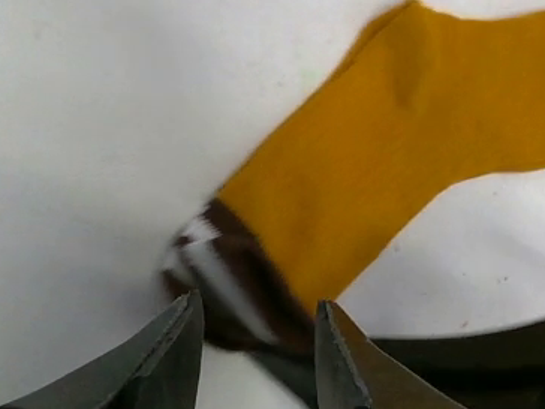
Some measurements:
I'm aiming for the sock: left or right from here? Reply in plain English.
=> I'm going with right.
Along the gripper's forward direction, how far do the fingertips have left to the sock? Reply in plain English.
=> The sock is 157 mm ahead.
